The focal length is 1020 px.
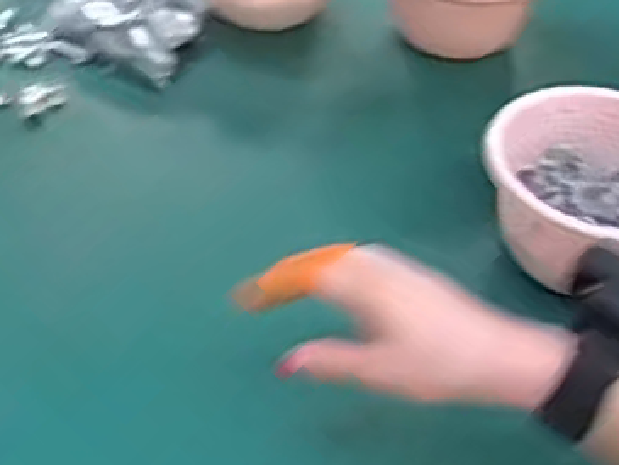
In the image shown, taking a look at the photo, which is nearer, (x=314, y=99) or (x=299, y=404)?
(x=299, y=404)

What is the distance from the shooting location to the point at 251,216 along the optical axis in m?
0.757

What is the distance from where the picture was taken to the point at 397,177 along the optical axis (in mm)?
803

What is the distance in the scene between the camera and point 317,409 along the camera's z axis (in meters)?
0.636

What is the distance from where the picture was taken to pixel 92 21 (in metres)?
0.843

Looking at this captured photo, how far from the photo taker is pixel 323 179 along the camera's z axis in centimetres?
79.3

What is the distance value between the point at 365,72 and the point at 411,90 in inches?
1.66

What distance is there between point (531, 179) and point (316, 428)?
232 mm

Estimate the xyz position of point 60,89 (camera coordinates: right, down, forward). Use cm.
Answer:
(-20.2, -11.6, 81.4)

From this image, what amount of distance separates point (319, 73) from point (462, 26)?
0.138 m

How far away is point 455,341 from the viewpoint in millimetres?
512

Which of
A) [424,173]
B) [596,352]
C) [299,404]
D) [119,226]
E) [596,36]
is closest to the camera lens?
[596,352]

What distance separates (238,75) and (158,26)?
8.1cm

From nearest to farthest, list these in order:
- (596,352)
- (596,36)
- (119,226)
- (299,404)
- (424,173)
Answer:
(596,352)
(299,404)
(119,226)
(424,173)
(596,36)

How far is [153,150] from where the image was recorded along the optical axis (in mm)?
784

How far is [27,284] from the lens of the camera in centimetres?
68.4

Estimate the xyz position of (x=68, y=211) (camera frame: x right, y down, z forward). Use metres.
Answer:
(-0.175, -0.016, 0.738)

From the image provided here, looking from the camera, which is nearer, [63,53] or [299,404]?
[299,404]

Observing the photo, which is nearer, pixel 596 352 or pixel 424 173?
pixel 596 352

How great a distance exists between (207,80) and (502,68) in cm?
26.9

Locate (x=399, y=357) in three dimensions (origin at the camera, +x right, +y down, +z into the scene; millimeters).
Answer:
(43, 59, 501)

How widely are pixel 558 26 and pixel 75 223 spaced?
0.486 m

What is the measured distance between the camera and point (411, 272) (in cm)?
55.2
